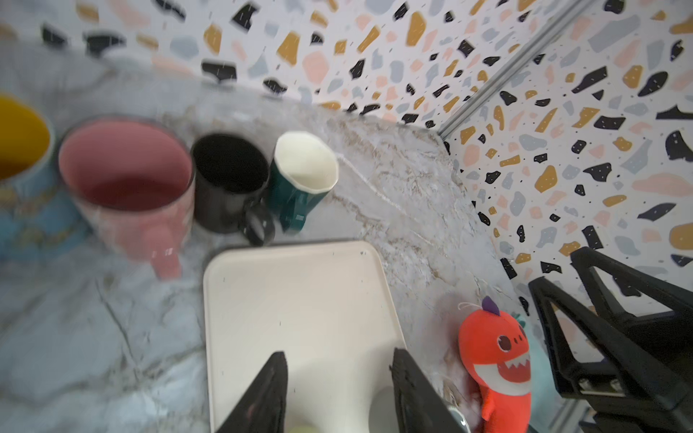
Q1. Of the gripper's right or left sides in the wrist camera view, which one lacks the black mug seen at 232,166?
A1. right

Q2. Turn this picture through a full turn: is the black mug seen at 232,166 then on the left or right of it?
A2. left

